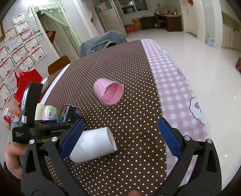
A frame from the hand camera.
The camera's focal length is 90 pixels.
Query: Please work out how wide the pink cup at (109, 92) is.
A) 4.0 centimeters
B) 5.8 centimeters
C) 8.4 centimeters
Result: C)
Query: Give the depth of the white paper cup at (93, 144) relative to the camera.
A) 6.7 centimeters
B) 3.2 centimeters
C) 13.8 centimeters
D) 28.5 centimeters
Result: C)
